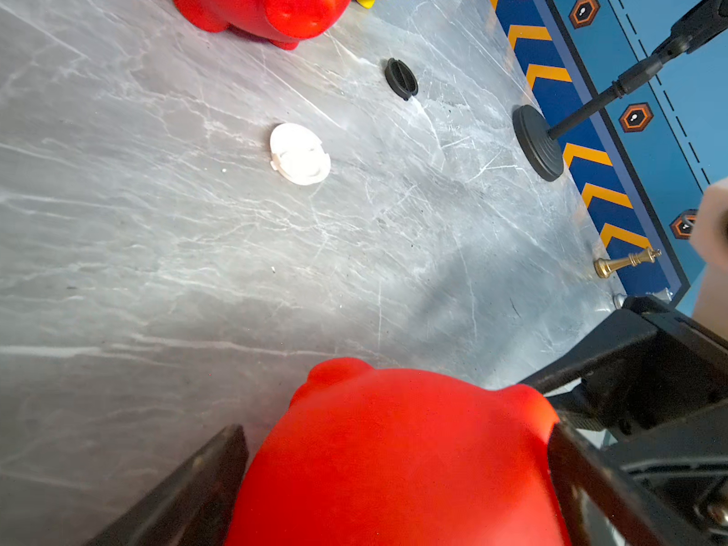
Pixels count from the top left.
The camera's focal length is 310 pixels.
[request] What's the distance from the claw tips to the red plastic piggy bank near column 397, row 456 in cm? A rough figure will do. Spell it out.
[reply] Two centimetres.
